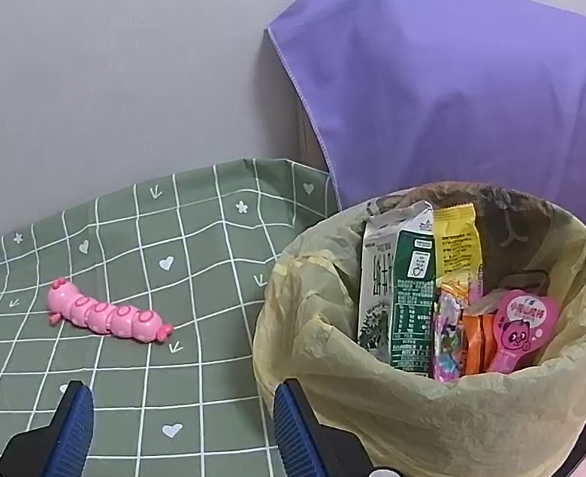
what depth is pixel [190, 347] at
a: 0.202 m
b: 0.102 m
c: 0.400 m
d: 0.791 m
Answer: c
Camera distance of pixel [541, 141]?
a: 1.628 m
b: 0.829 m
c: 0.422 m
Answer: c
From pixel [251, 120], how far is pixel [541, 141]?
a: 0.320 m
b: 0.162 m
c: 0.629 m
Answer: a
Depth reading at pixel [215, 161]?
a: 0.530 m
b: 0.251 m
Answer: a
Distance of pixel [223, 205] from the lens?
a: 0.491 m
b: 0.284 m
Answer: a
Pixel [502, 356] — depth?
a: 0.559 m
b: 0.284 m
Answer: b
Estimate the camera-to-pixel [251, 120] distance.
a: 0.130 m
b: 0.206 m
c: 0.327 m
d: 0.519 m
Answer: d
